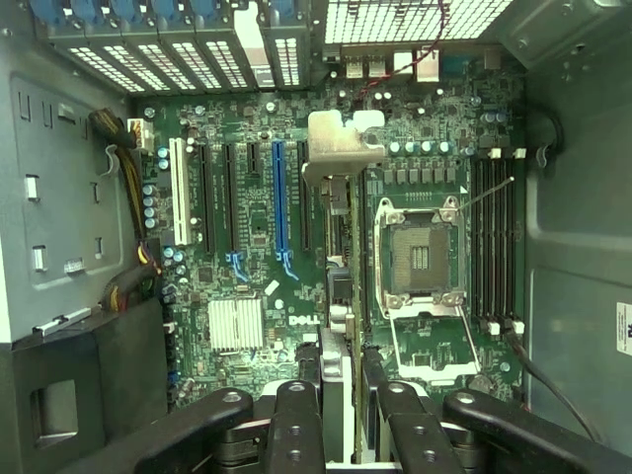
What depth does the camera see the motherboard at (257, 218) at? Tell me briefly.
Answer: Depth: 32.6 cm.
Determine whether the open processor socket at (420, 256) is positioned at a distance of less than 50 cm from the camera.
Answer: Yes.
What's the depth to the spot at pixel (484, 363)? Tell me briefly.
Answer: I'd say 33.8 cm.
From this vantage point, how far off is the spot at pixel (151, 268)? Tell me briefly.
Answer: 27.6 cm from the camera.
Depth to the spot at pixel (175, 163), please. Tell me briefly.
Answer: Close to 31.1 cm.
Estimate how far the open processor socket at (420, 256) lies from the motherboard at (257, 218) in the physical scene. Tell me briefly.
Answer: About 14.0 cm, straight-line.
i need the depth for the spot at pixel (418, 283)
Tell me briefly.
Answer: It's about 32.9 cm away.
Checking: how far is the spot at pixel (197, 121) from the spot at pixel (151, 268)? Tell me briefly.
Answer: About 12.8 cm.
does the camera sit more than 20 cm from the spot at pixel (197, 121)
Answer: Yes.
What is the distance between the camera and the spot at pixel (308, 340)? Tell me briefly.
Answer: Somewhere near 33.4 cm.
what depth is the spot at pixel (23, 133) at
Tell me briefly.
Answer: It's about 20.2 cm away.
